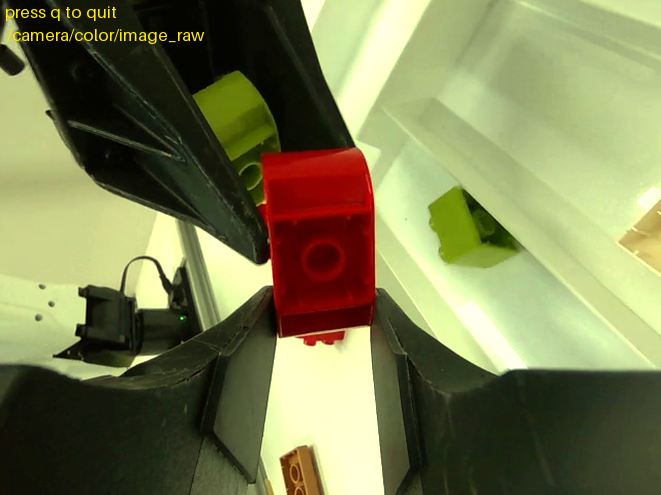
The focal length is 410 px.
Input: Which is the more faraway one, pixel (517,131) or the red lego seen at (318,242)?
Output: pixel (517,131)
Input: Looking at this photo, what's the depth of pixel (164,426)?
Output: 55 mm
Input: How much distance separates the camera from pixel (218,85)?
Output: 138 mm
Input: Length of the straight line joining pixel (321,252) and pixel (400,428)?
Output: 61 mm
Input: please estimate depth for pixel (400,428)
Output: 71 mm
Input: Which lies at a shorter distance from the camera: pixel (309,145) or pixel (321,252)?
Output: pixel (321,252)
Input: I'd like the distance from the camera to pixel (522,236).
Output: 168 mm
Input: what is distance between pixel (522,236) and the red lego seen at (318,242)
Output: 96 mm
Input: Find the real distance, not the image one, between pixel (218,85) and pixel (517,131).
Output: 140 mm
